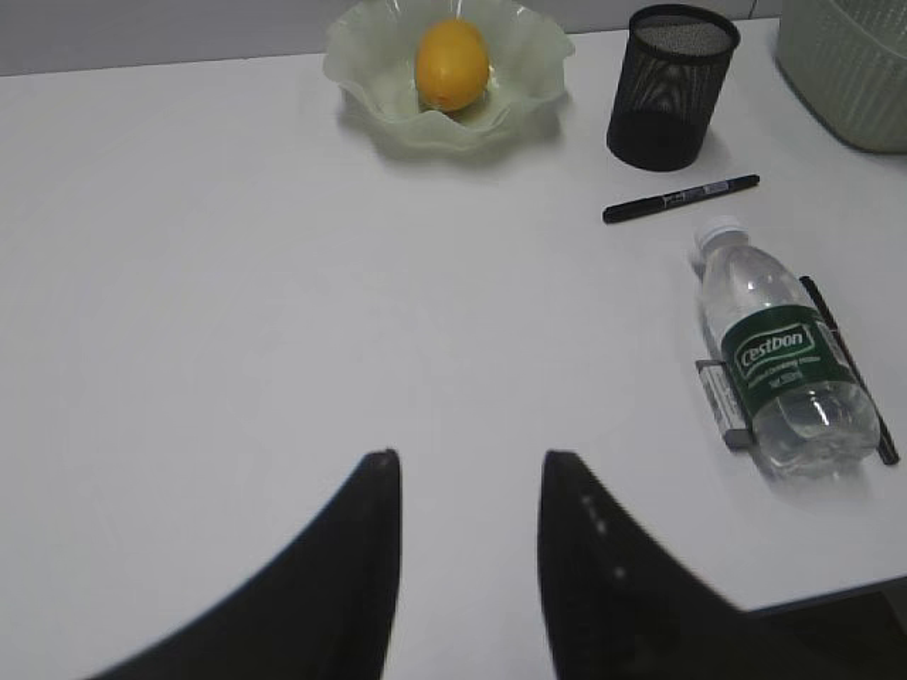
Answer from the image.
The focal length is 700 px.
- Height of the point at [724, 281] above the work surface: 3.8 centimetres
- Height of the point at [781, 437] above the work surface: 3.1 centimetres
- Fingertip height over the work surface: 23.0 centimetres
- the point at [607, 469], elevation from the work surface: 0.0 centimetres
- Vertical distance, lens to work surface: 34.3 centimetres
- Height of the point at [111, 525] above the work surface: 0.0 centimetres
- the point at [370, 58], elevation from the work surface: 3.2 centimetres
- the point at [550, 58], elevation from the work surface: 4.6 centimetres
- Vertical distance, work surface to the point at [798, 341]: 5.5 centimetres
